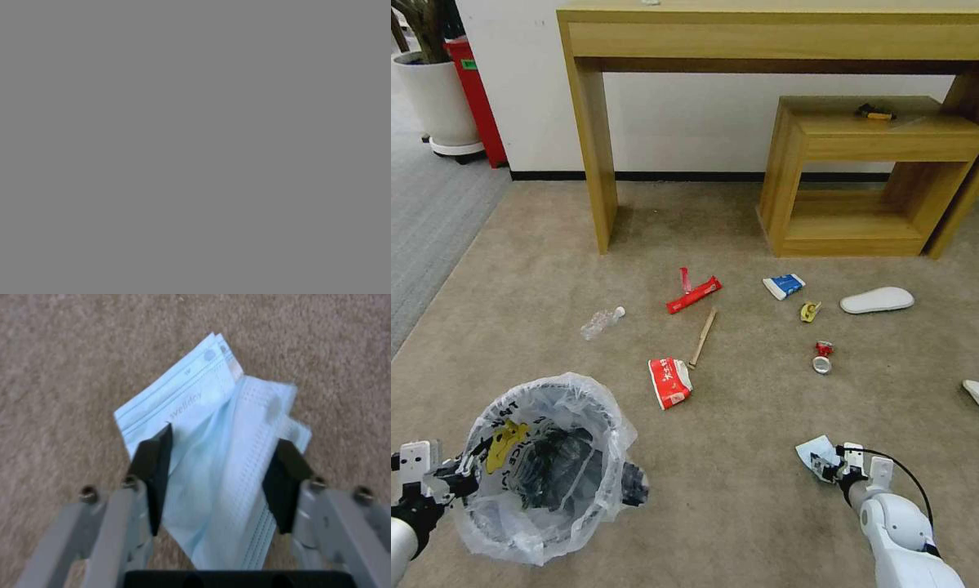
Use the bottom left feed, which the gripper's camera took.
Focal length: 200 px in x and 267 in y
**Estimate the distance from the camera to the blue mask near (211, 429).**
Approx. 14 cm.

**Estimate the distance from the camera to the spot at (141, 500).**
Approx. 8 cm.

**Estimate the distance from the camera to the spot at (171, 540).**
Approx. 13 cm.

**Estimate the distance from the camera to the spot at (140, 462).**
Approx. 10 cm.

**Estimate the distance from the camera to the spot at (12, 561).**
Approx. 12 cm.

**Estimate the distance from the camera to the spot at (109, 521).**
Approx. 7 cm.

